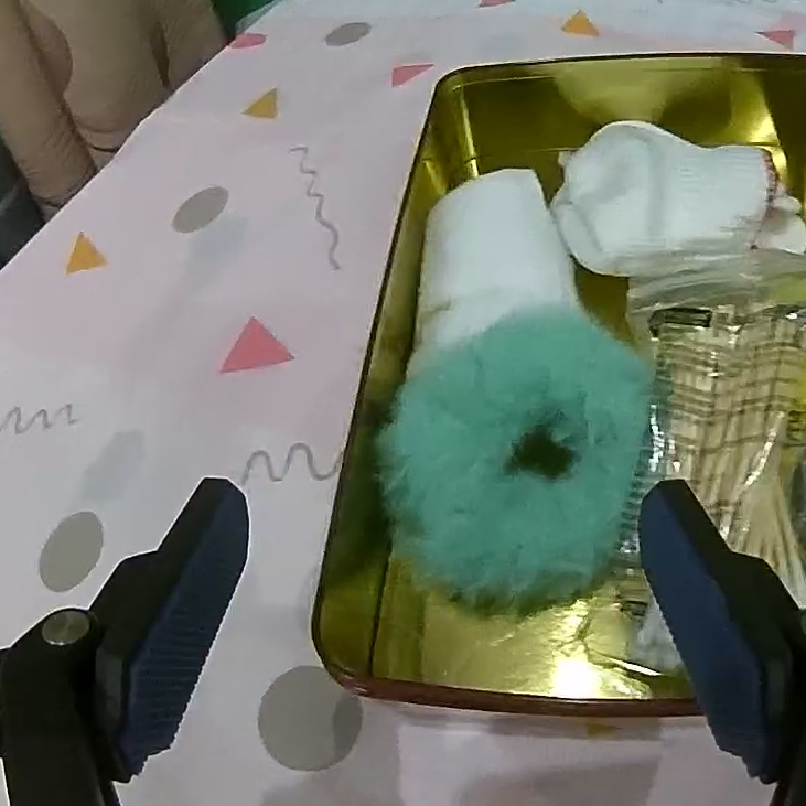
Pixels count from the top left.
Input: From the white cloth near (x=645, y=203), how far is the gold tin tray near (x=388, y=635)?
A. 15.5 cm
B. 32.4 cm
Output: A.
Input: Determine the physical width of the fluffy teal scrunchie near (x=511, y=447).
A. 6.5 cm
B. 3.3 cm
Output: A.
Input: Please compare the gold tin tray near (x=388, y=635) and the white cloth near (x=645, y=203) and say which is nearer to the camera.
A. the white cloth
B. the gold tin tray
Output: B.
